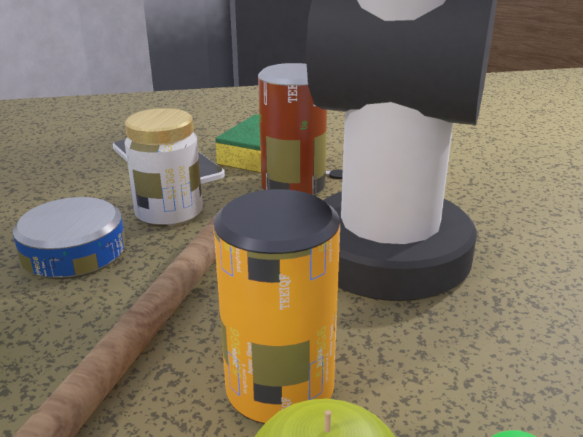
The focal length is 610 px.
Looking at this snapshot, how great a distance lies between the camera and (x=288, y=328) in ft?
1.02

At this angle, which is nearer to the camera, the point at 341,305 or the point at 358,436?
the point at 358,436

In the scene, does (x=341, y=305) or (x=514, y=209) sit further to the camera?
(x=514, y=209)

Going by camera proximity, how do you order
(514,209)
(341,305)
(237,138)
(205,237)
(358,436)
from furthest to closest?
(237,138) > (514,209) > (205,237) > (341,305) > (358,436)

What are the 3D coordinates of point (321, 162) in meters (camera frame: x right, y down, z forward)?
(0.030, -0.056, 0.597)

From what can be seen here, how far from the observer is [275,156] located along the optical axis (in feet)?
1.91

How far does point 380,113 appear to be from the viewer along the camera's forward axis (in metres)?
0.42

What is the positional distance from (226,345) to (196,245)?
154 mm

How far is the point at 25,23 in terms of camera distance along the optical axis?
2.59m

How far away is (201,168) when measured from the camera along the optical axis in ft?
2.15

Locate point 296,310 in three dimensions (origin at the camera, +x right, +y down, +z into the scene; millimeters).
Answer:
(2, 47, 307)

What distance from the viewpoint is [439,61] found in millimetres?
375

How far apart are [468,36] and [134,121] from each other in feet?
0.96

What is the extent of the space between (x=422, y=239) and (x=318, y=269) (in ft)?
0.60

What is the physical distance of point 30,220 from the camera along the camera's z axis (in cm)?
49.5

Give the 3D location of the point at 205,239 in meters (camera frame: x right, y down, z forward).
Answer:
(-0.069, 0.017, 0.486)

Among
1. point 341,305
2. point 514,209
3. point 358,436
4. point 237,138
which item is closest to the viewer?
point 358,436

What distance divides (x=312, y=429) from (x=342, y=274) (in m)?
0.21

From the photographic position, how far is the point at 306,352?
0.32m

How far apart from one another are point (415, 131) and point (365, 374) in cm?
16.6

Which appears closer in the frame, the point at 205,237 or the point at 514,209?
the point at 205,237

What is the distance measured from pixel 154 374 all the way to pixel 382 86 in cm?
23.7

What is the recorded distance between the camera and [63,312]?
1.455 ft
